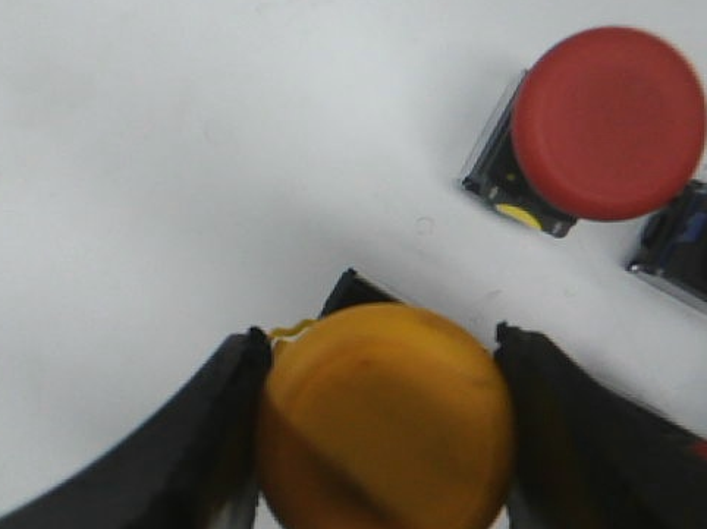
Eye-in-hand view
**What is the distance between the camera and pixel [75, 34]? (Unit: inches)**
Around 8.3 inches.

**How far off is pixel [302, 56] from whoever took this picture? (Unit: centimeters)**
Approximately 21.2 centimeters.

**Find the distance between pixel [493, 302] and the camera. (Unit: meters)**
Looks like 0.218 meters.

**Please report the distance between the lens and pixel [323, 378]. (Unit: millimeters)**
It's 108 millimeters away.

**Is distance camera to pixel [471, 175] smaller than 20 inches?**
yes

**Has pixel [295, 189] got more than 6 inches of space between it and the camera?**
yes

